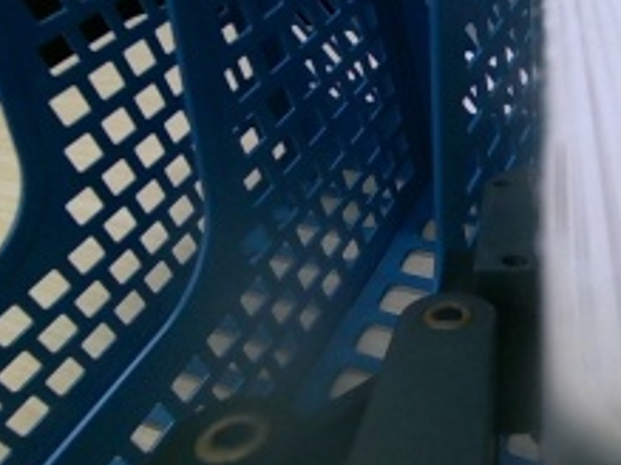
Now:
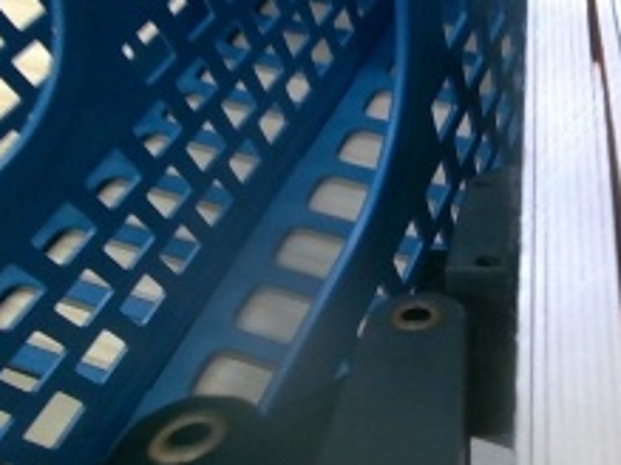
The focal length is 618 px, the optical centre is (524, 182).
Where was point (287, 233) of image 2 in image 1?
[338, 372]
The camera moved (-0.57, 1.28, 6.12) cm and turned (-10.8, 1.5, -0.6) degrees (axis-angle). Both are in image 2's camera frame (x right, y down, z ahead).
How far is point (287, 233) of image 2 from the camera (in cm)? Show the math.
In image 1: (338, 372)
Lens distortion: small
Corrected for the turn = (338, 372) rotated by (10.8, -1.5, 0.6) degrees = (326, 249)
Shift in x = 326 - 287 = 39 px
Pixels from centre = 326 - 524 = -198 px
Depth = (focal length * move right - pixels from centre * move ahead) / shift = (618 * (-0.57) - (-198) * 6.12) / 39 = (-352.26 - (-1211.76)) / 39 = 859.5 / 39 = 22.0 cm
